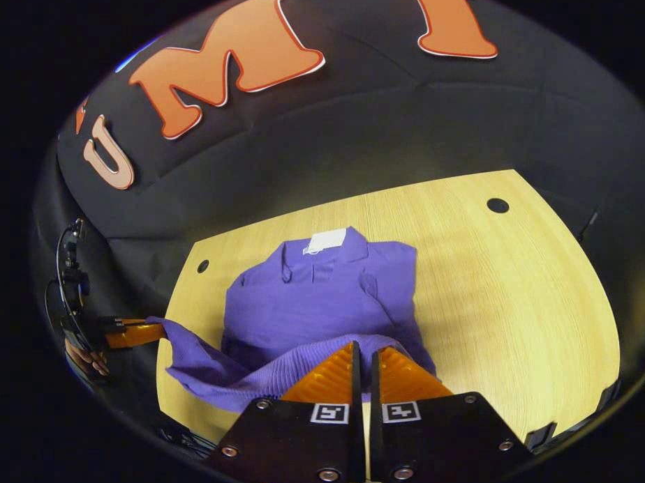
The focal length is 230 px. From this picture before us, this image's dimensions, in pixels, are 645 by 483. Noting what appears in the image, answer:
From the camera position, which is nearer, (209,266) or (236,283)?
(236,283)

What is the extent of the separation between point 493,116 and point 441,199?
0.27 meters

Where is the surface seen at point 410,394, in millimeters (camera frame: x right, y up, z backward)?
(35, -77, -71)

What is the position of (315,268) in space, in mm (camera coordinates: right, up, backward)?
(-16, -64, -467)

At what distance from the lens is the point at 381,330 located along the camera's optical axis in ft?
0.99

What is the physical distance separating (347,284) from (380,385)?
0.32 meters

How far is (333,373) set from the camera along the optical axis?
3.90 inches

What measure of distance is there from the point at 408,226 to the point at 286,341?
0.35 metres

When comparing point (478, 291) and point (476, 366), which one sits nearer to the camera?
point (476, 366)

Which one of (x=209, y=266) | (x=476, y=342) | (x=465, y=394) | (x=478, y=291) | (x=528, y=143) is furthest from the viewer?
(x=209, y=266)

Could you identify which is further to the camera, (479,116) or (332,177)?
(332,177)

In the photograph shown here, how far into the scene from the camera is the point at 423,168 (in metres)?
0.49

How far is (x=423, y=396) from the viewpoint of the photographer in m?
0.07

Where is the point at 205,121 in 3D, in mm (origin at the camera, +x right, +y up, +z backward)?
(-242, 266, -339)

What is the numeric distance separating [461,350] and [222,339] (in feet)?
1.40

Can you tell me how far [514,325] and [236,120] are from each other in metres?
0.62

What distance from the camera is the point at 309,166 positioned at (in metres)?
0.49

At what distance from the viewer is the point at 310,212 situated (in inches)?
24.91

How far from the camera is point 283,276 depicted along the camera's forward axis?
0.47 meters

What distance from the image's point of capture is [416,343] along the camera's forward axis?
271 millimetres

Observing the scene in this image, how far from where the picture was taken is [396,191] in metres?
0.56

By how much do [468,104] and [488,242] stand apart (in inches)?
12.82

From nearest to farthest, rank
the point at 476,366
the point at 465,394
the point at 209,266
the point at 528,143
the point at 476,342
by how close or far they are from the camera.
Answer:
the point at 465,394
the point at 476,366
the point at 476,342
the point at 528,143
the point at 209,266
